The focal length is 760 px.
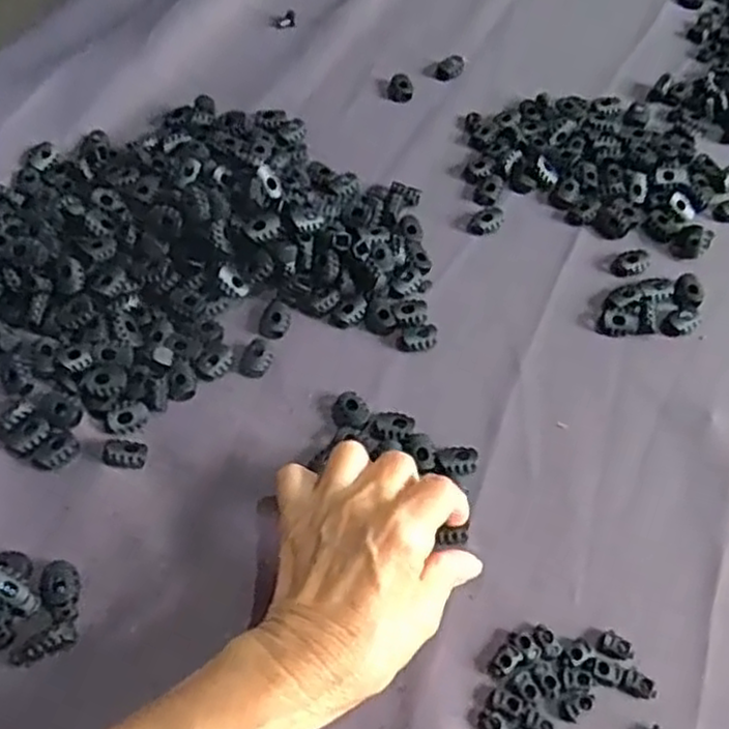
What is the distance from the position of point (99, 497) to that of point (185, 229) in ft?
0.54

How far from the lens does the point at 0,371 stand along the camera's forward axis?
1.372 feet

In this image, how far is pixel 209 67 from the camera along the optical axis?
58.5 cm

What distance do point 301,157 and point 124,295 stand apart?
0.549 ft

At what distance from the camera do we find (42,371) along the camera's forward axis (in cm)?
41.7

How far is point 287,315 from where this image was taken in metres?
0.46

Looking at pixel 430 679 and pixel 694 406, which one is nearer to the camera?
pixel 430 679

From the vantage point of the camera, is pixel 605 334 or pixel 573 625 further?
pixel 605 334

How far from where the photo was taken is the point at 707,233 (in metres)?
0.51

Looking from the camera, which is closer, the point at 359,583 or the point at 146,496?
the point at 359,583

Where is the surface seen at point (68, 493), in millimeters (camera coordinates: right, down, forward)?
(-152, 66, 392)

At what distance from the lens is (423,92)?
581 millimetres

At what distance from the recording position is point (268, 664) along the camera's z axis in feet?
0.98

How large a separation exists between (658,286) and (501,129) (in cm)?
16.3

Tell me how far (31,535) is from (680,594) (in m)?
0.33

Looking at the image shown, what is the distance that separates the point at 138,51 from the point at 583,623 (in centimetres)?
50.4

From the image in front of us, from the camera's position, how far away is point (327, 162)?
53.2 cm

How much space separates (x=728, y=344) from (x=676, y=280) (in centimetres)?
5.2

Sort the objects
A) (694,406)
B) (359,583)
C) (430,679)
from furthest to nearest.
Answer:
(694,406) > (430,679) > (359,583)

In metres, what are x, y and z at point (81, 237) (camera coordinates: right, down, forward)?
(-0.167, -0.075, 0.448)

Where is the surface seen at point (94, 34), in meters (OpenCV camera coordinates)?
(-0.205, -0.251, 0.580)

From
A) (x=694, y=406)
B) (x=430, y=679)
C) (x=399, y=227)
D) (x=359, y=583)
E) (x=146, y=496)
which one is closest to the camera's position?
(x=359, y=583)

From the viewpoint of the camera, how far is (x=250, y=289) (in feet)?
1.51
